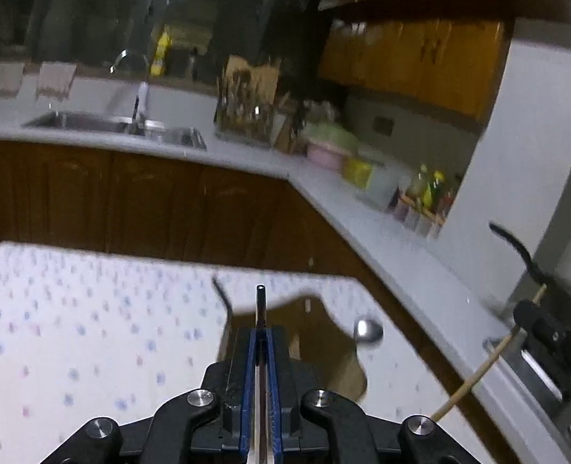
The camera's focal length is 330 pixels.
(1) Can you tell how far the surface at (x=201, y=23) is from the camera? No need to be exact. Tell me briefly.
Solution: Looks like 60 in.
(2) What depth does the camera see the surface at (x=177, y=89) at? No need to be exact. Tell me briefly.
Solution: Close to 59 in.
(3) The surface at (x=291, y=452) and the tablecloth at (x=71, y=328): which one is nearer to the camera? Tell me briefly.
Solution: the surface at (x=291, y=452)
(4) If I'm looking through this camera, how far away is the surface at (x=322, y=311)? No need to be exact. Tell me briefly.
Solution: Roughly 12 in.
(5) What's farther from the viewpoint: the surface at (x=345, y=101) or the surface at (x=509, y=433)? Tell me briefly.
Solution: the surface at (x=345, y=101)
